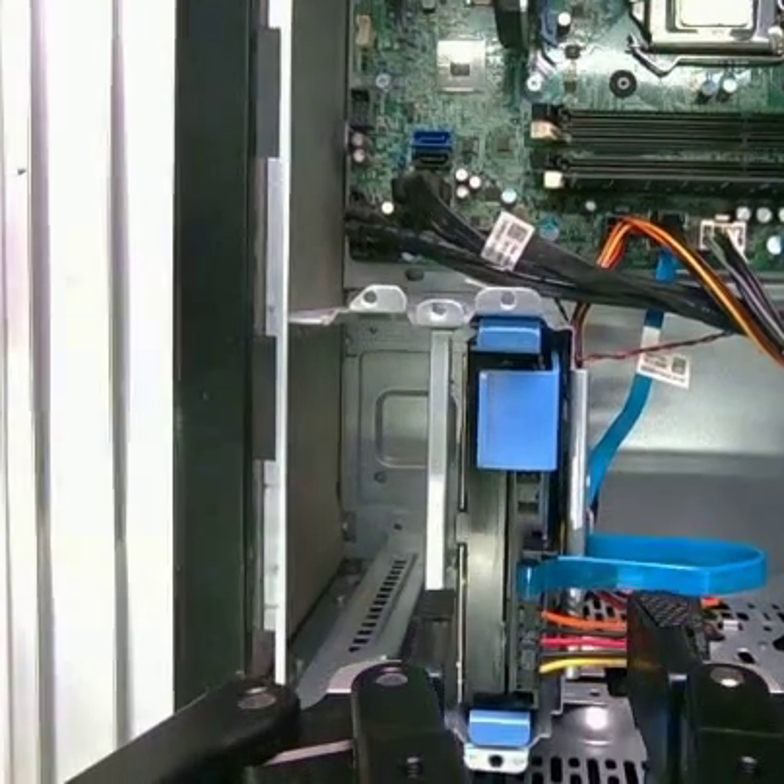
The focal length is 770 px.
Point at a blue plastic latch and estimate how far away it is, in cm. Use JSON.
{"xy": [490, 726], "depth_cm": 20.4}
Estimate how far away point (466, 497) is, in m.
0.210
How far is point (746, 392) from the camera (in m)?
0.358
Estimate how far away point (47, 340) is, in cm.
37.2
